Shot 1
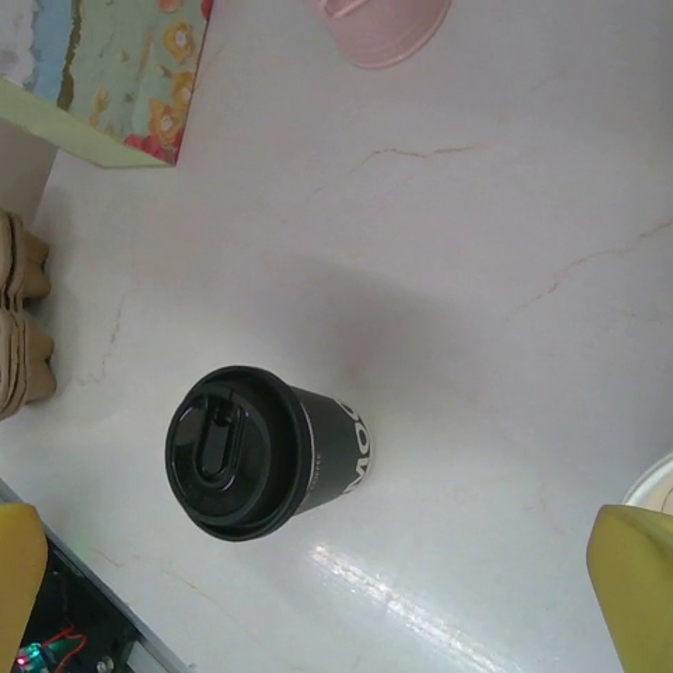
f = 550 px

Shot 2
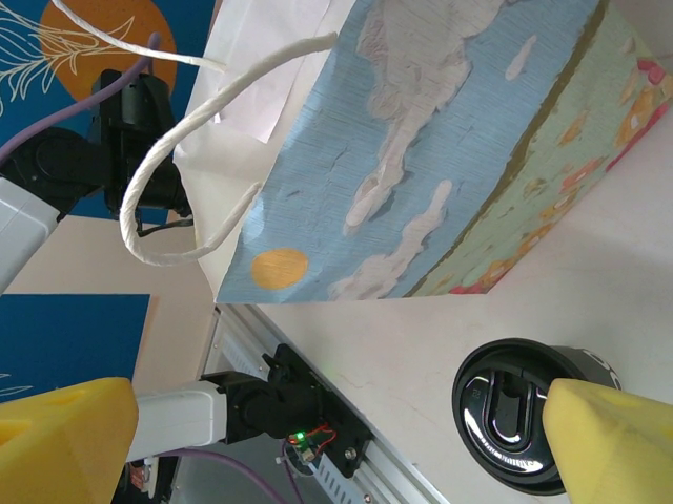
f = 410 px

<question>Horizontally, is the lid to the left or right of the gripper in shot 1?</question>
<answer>left</answer>
